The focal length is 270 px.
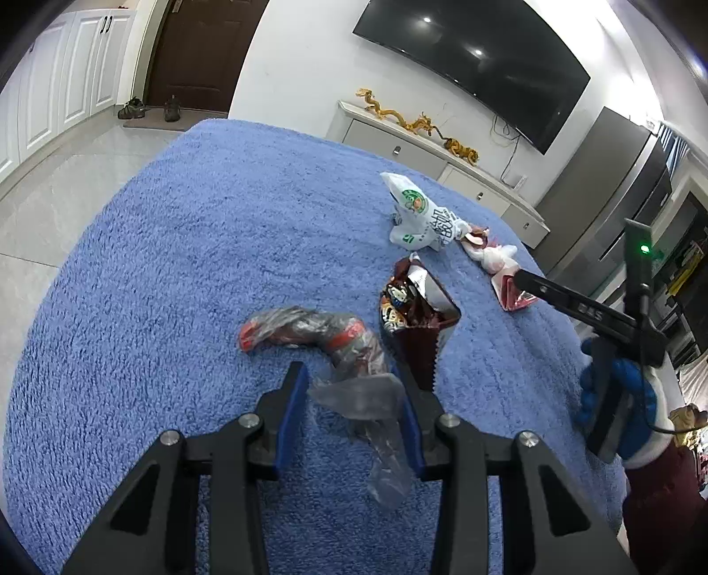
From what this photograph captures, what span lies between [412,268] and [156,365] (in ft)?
0.500

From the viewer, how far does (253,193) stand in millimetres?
214

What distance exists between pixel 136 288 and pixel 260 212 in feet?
0.374

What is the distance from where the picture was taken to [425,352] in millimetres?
132

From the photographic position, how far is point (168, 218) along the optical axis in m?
0.159

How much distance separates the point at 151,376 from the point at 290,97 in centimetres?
162.3

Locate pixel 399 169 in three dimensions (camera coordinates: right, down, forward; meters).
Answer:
(0.081, -0.209, 0.401)

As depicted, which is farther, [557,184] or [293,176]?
[557,184]

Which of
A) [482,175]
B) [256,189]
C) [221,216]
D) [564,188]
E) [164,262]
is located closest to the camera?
[164,262]

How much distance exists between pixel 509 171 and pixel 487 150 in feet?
0.978

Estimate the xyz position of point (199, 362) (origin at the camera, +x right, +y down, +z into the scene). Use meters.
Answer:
(-0.072, 0.030, 0.113)

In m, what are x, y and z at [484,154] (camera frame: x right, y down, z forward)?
(0.951, -1.020, 1.552)

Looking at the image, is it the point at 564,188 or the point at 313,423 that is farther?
the point at 564,188

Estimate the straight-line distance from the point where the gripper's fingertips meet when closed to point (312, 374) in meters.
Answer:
0.019

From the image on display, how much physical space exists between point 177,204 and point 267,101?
4.919 feet

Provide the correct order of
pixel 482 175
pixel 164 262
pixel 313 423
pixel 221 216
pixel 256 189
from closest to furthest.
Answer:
pixel 313 423 → pixel 164 262 → pixel 221 216 → pixel 256 189 → pixel 482 175

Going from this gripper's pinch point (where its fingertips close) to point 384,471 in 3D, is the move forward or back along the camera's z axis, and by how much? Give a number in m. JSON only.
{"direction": "back", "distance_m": 0.020}

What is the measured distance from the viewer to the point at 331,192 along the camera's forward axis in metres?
0.263

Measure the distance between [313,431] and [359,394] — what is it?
0.032 metres

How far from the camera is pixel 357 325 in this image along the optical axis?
0.446 feet

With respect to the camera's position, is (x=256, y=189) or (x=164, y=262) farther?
(x=256, y=189)

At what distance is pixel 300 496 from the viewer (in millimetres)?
92

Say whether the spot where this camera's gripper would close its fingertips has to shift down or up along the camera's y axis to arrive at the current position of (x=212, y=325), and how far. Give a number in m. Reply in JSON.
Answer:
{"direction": "up", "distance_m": 0.021}

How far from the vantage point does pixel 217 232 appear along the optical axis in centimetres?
16.9

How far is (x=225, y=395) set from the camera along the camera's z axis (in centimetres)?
10.8

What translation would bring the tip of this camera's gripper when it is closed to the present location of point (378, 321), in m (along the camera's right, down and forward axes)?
(0.018, -0.020, 0.044)

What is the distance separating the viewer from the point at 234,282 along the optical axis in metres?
0.150
